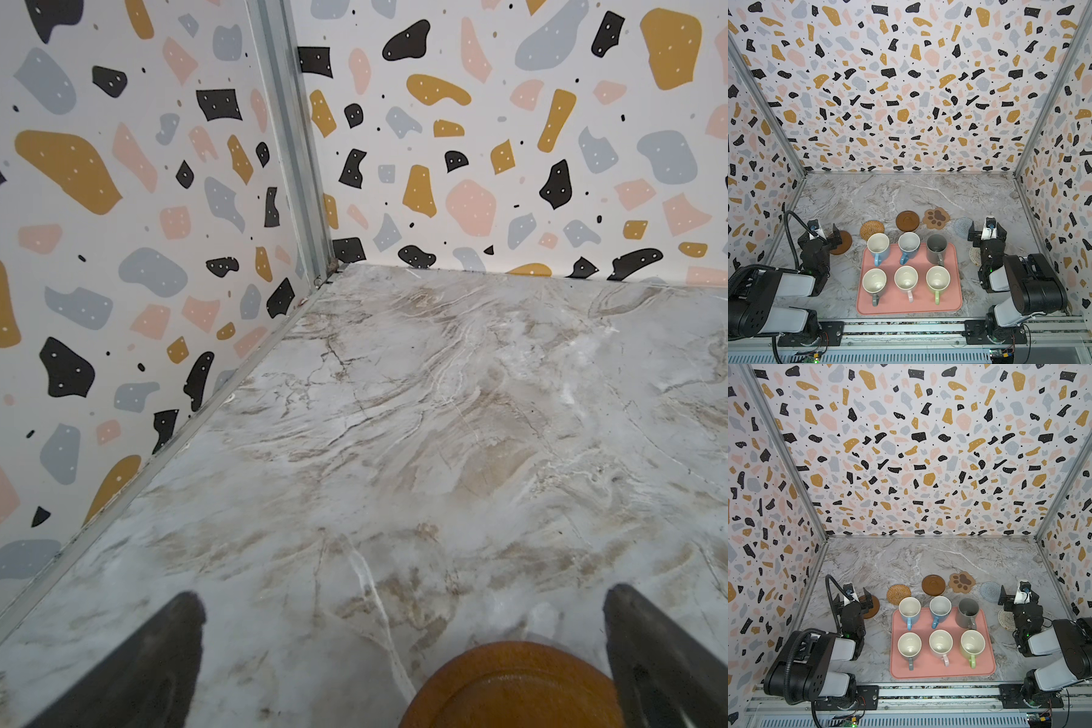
How far the fingers are from the wooden disc at (512, 688)? Give it in meters. Leave out the unit. 0.103
